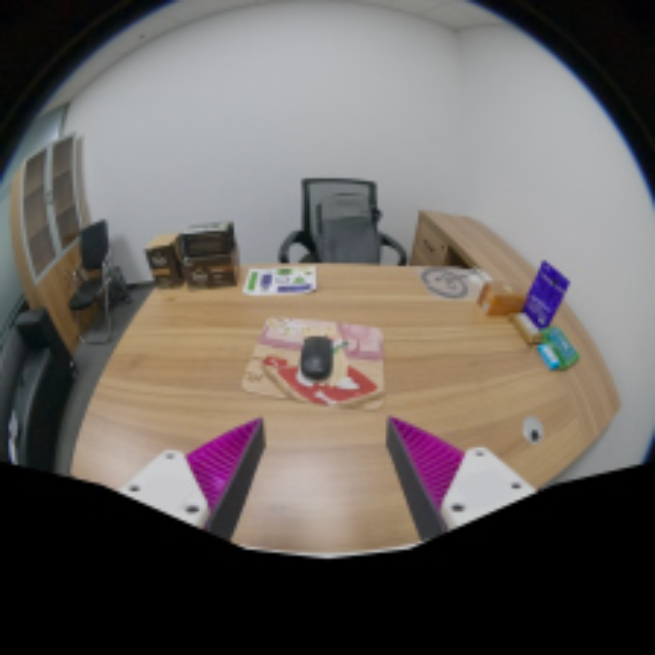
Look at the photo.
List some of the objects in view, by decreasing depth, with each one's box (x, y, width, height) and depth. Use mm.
1. black chair: [278, 178, 128, 88]; 1251 mm
2. white printed paper: [243, 266, 73, 29]; 707 mm
3. dark brown box: [181, 243, 59, 46]; 633 mm
4. dark brown box: [146, 234, 38, 55]; 593 mm
5. orange box: [477, 281, 49, 35]; 589 mm
6. black computer mouse: [301, 336, 32, 44]; 478 mm

